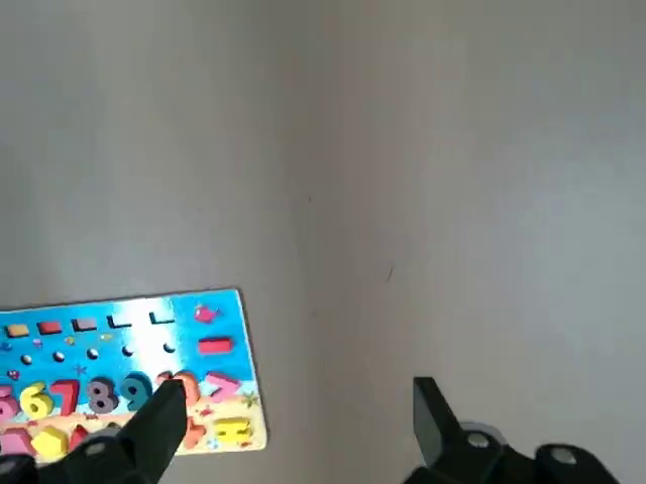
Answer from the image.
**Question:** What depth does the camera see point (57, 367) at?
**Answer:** 40.8 centimetres

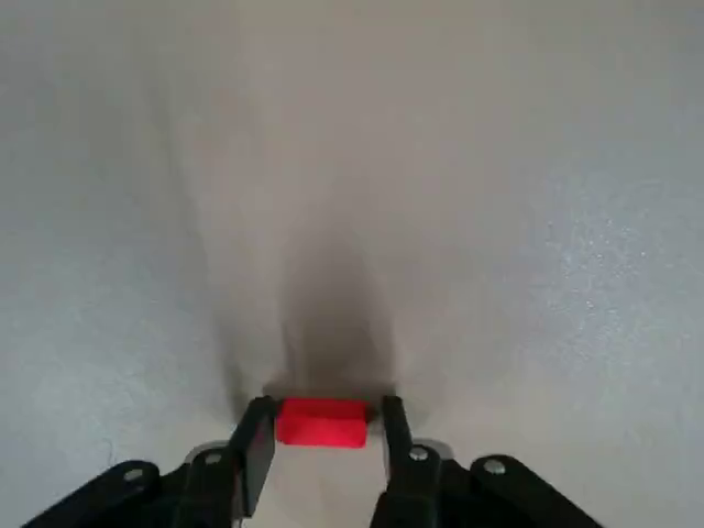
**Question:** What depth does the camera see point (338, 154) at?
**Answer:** 13.8 centimetres

